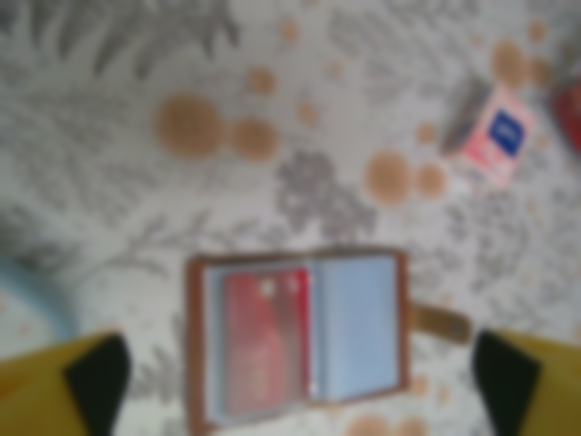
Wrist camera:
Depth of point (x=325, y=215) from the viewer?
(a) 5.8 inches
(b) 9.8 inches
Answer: (b) 9.8 inches
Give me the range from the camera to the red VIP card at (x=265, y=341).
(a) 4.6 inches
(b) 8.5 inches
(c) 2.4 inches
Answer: (b) 8.5 inches
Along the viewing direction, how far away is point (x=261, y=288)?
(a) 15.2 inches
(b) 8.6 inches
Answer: (b) 8.6 inches
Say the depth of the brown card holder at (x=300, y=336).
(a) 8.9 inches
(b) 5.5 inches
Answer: (a) 8.9 inches
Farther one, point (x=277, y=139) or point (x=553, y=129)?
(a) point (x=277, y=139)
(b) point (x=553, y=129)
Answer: (b) point (x=553, y=129)
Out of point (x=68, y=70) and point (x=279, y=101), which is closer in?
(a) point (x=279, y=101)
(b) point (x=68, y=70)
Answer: (b) point (x=68, y=70)
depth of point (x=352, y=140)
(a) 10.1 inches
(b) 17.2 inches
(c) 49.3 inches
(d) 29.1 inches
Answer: (a) 10.1 inches
